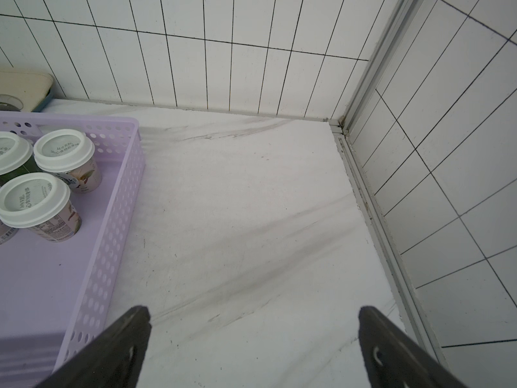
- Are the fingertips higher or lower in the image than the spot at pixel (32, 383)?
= higher
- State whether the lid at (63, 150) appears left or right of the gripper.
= left
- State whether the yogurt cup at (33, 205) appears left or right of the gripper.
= left
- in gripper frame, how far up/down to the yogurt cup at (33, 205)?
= down: 4.3 cm
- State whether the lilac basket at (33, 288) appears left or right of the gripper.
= left
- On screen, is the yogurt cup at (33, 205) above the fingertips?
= yes
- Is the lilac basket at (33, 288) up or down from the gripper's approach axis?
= down
